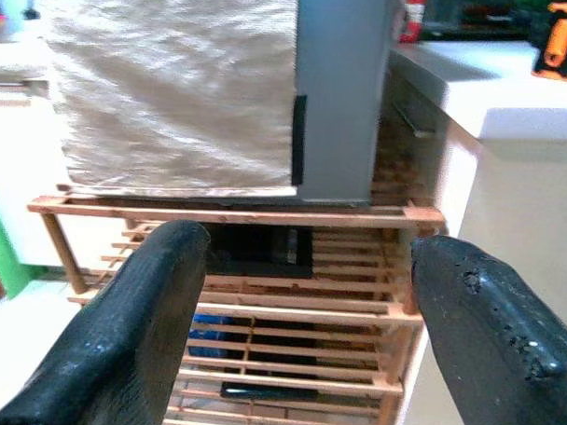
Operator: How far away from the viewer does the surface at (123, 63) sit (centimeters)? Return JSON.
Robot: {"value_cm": 44}
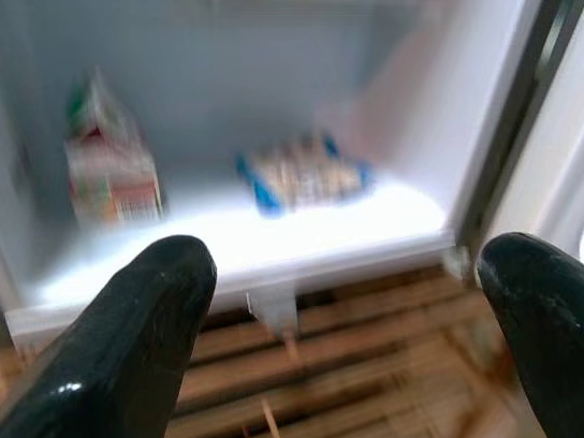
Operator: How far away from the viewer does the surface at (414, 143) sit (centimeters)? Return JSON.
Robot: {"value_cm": 41}
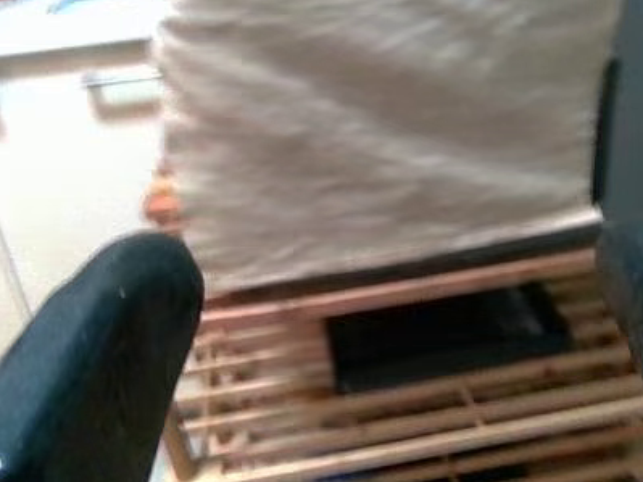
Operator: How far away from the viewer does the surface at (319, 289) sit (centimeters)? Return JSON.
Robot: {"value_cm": 58}
